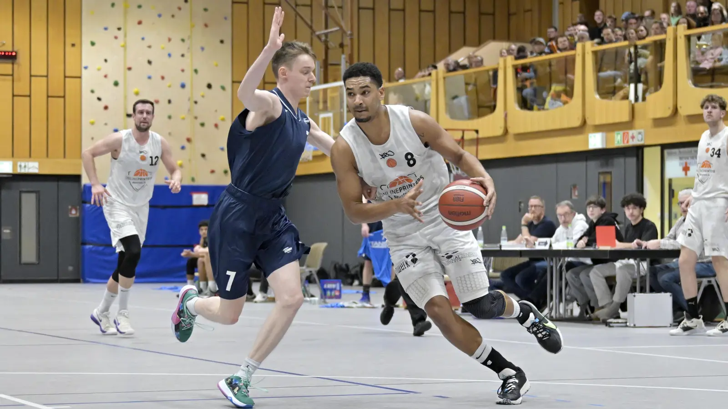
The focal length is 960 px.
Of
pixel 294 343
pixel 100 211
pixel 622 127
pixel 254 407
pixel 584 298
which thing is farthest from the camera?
pixel 100 211

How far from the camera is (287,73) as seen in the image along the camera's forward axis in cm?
528

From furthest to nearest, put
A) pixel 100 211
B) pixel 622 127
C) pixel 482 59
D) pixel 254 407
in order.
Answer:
1. pixel 100 211
2. pixel 482 59
3. pixel 622 127
4. pixel 254 407

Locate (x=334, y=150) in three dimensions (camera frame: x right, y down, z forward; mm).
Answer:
(-157, -288, 5148)

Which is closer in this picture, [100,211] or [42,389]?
[42,389]

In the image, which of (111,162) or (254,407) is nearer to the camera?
(254,407)

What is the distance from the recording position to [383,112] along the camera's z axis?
16.9ft

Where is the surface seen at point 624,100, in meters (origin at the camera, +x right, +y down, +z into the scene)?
(4.26, -1.71, 15.78)

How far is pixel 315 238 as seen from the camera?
23781 mm

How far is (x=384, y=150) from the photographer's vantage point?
5129 millimetres

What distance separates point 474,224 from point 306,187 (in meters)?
19.2

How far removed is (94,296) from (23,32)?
28.6ft

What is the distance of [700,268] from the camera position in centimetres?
1034

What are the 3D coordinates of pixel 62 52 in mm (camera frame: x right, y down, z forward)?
(-7143, -3607, 22859)

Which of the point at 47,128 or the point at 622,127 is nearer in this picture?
the point at 622,127

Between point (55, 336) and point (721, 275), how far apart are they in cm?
631

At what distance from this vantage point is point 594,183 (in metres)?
16.9

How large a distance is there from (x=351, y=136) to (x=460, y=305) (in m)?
7.10

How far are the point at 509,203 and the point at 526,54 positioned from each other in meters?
2.90

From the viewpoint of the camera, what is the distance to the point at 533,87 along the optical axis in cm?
1730

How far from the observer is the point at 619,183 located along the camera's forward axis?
16484mm

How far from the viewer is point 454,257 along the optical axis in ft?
17.0

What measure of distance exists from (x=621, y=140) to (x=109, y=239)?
12.3m
